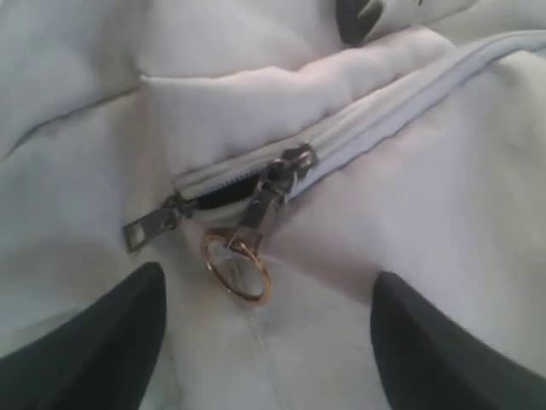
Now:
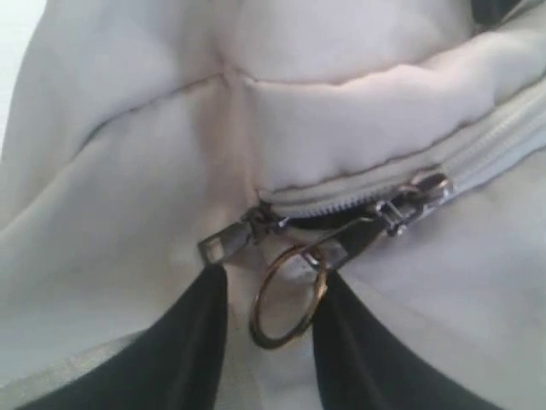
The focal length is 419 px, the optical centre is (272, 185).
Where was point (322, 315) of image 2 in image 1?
on the gripper
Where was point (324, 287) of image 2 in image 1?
on the gripper
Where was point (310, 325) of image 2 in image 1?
on the gripper
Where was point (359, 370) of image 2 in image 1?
on the gripper
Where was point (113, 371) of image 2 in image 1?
on the gripper
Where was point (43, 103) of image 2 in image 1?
out of view
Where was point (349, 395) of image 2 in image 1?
on the gripper
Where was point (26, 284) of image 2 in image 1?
out of view
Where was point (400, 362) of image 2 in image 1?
on the gripper
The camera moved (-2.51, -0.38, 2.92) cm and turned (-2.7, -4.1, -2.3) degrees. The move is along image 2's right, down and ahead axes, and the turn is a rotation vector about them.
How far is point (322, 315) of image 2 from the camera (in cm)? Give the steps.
Match in image 1: it moves with the camera, so can't triangulate
Depth ≈ 10.1 cm
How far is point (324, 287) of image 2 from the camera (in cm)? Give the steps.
Match in image 1: it moves with the camera, so can't triangulate
Depth ≈ 10.5 cm
